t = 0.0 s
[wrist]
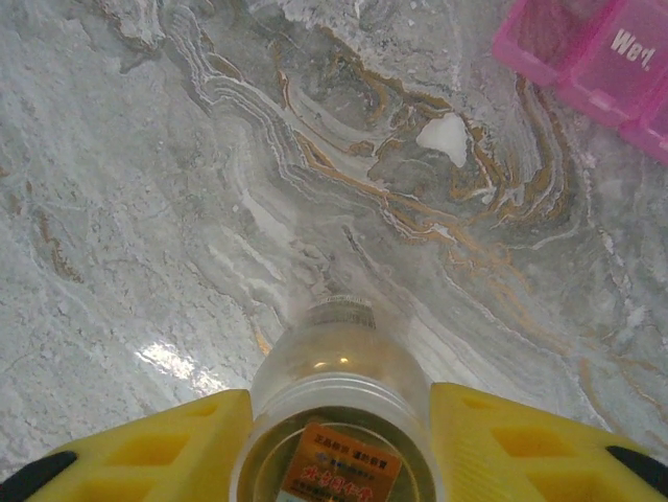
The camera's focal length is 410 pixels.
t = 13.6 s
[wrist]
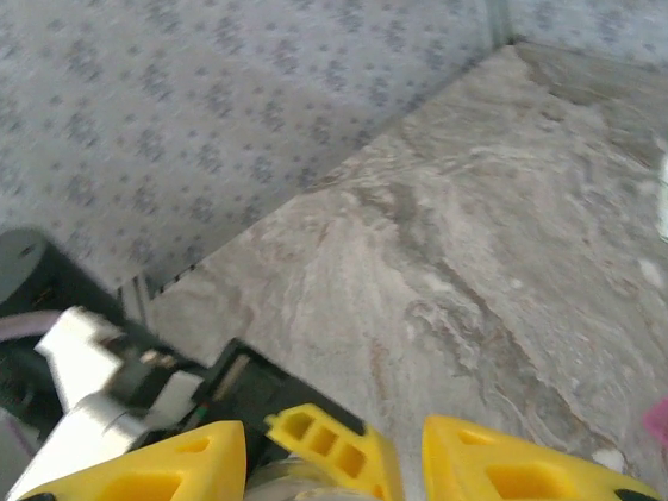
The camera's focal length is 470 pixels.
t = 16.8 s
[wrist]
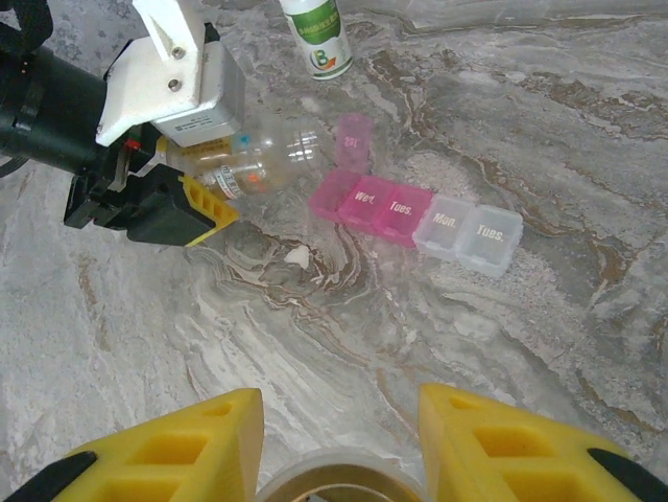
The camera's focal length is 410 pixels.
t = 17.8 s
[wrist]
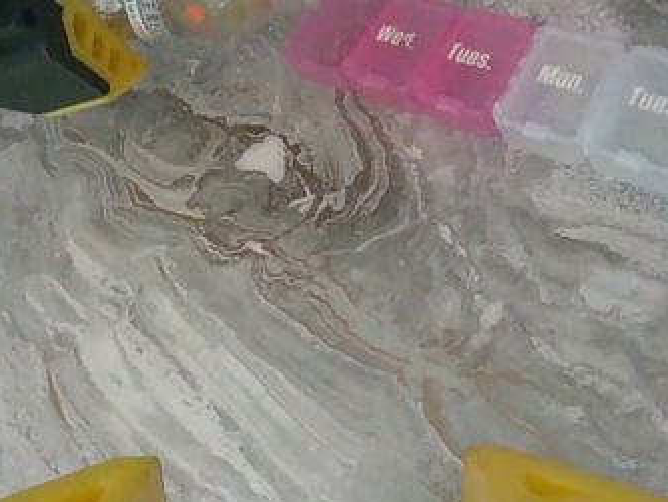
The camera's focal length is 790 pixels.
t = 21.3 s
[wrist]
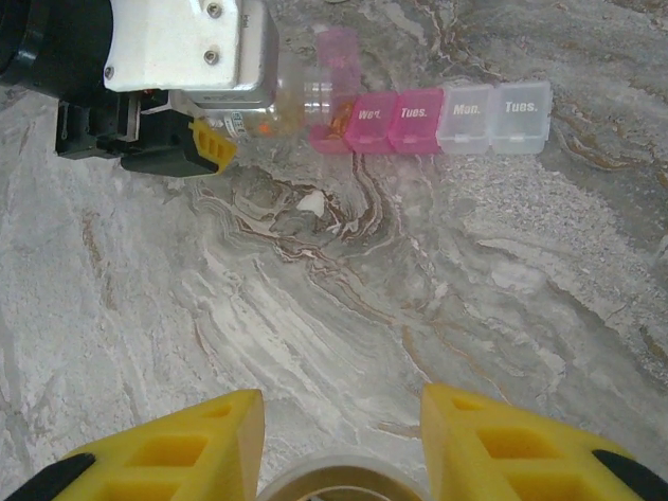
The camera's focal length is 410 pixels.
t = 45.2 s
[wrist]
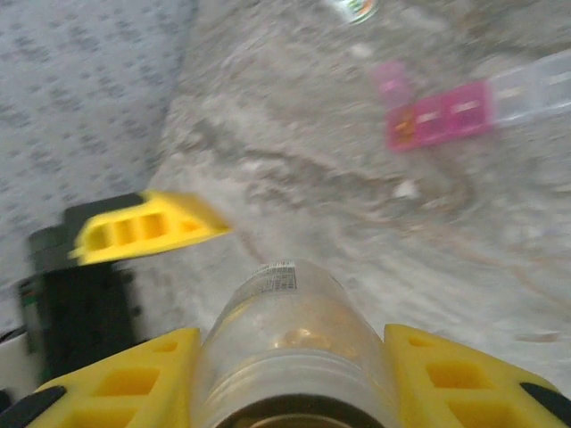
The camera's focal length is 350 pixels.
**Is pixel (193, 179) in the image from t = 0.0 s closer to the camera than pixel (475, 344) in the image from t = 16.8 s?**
Yes

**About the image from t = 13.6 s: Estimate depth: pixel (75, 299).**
20.6 centimetres

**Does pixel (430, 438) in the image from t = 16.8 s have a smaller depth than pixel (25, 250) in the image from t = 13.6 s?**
Yes

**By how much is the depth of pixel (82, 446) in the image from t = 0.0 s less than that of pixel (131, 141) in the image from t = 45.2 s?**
64.6 centimetres

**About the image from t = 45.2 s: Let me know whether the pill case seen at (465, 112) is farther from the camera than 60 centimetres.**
No

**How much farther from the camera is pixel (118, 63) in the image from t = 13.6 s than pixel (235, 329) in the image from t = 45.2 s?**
50.7 centimetres

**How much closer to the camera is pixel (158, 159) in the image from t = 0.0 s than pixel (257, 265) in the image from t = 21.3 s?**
10.1 centimetres

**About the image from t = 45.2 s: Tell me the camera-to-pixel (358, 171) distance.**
35.6 centimetres

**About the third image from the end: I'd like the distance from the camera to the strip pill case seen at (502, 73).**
24.7 centimetres

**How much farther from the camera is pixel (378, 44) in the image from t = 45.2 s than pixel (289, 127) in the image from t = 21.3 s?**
11.9 centimetres

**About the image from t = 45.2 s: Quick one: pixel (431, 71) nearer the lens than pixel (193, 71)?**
Yes

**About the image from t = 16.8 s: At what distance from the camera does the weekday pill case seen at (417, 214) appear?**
26.3 centimetres

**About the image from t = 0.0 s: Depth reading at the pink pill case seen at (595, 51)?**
13.8 centimetres

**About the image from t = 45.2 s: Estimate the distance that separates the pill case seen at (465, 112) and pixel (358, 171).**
11.4 centimetres

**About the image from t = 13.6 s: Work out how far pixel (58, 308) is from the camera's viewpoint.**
19.9 centimetres

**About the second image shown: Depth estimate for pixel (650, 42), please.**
60.0 centimetres

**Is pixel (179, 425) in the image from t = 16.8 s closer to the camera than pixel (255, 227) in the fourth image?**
Yes

